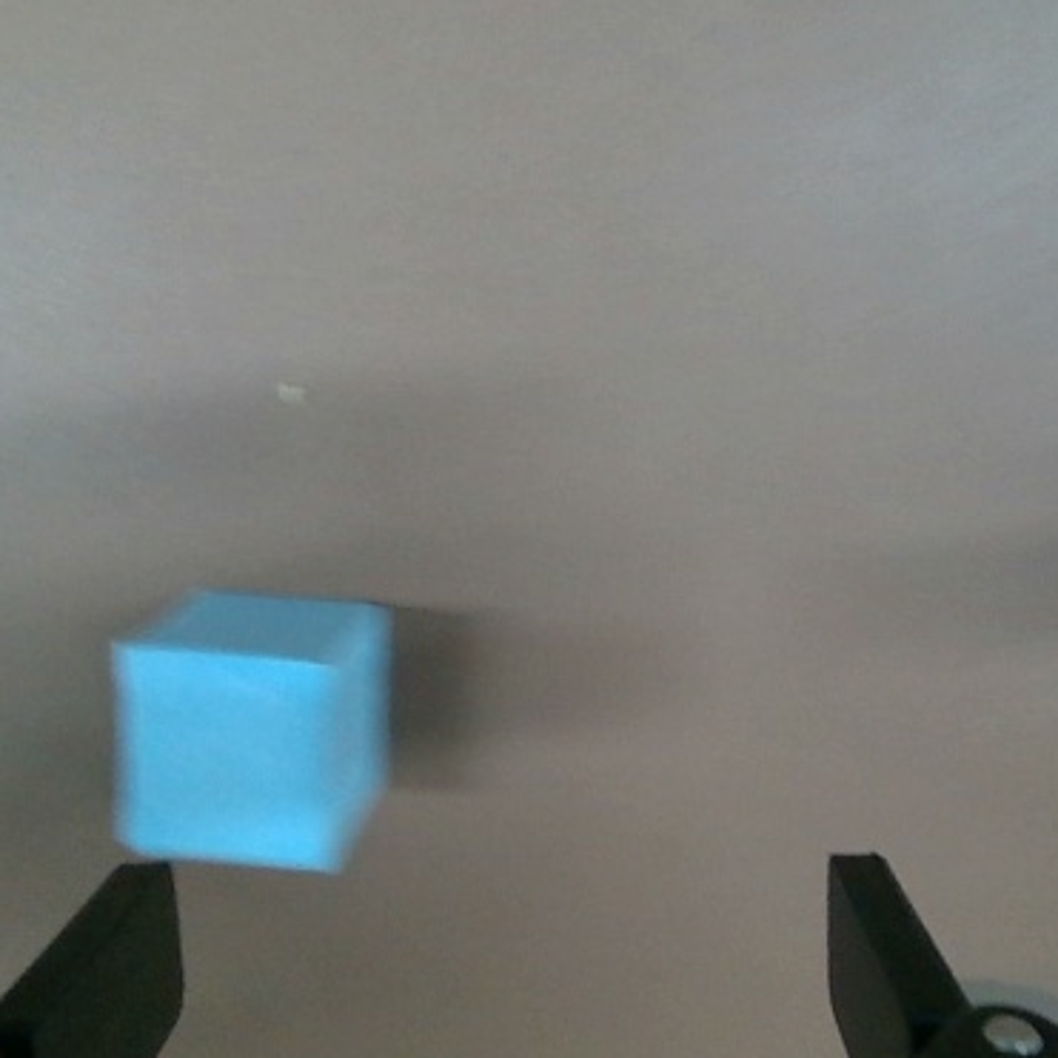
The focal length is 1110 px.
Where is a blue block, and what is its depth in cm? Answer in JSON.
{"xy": [249, 691], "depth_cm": 29.8}
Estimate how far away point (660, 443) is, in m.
0.343
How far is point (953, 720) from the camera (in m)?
0.355
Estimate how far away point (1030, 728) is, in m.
0.354
